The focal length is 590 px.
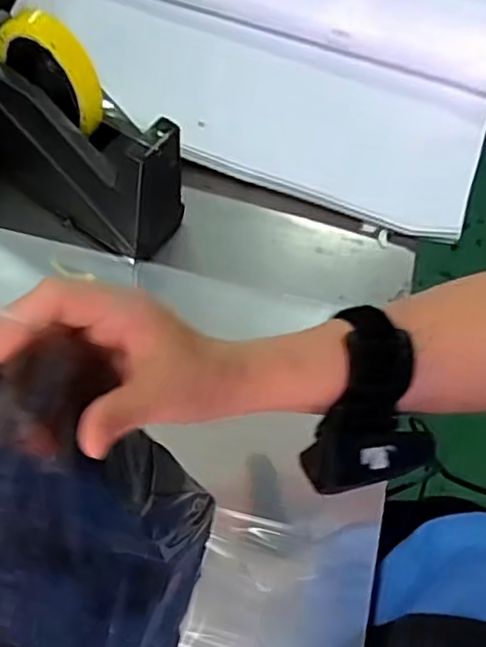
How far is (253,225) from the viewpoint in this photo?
58.7 cm

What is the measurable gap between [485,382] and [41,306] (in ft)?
0.810

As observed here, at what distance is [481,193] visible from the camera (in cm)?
149.6

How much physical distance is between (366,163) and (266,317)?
216 millimetres

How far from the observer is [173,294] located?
0.543 metres

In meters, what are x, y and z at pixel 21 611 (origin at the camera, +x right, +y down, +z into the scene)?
(-0.092, 0.120, 0.217)

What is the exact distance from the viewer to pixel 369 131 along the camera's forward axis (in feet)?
2.240

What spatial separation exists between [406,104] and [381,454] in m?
0.441

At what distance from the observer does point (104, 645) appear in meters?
0.266

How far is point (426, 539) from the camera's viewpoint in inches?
18.33

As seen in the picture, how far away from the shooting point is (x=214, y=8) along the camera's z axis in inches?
27.70

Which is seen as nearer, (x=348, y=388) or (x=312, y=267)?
(x=348, y=388)

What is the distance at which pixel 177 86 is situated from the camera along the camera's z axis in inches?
26.69

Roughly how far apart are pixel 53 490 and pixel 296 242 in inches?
15.04

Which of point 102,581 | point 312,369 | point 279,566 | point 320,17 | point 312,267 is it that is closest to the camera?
point 102,581

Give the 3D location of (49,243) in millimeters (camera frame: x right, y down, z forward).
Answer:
(-170, -64, 525)

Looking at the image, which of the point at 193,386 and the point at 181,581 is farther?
the point at 181,581

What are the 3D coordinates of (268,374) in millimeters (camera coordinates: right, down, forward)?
(12, 30, 324)

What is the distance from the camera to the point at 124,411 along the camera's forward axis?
26.2 centimetres

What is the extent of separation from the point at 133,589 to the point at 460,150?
0.539m

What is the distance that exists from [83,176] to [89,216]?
39 mm

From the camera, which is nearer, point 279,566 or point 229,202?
point 279,566

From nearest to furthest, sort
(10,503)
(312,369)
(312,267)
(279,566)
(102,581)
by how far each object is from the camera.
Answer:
(10,503), (102,581), (312,369), (279,566), (312,267)
